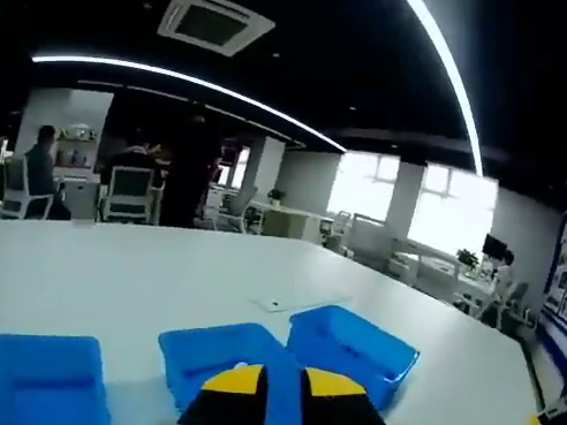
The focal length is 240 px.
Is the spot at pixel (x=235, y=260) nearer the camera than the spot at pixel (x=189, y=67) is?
Yes.
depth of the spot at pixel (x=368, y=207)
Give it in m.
4.88 m.
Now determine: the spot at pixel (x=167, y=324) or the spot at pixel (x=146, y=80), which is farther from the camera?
The spot at pixel (x=146, y=80).
